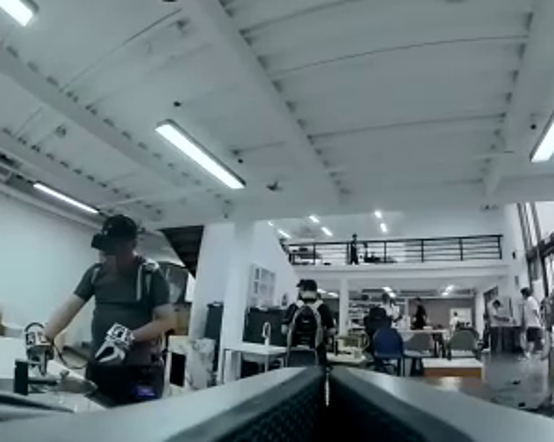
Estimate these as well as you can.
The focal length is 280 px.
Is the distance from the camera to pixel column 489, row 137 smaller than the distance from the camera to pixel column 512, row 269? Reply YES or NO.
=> YES
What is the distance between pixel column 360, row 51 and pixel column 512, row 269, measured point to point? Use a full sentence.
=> The real-world distance between pixel column 360, row 51 and pixel column 512, row 269 is approximately 14.8 ft.
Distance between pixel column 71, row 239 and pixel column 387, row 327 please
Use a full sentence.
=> Pixel column 71, row 239 and pixel column 387, row 327 are 18.7 ft apart.
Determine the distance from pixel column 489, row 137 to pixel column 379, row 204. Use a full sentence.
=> In the real scene, pixel column 489, row 137 and pixel column 379, row 204 are separated by 5.4 ft, point to point.
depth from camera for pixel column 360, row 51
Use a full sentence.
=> Pixel column 360, row 51 lies at roughly 5.6 ft from the camera.
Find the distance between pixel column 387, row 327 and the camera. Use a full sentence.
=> The z-distance from the camera to pixel column 387, row 327 is 12.7 ft.
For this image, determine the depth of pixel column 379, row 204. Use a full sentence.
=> Pixel column 379, row 204 sits 11.7 ft from the camera.
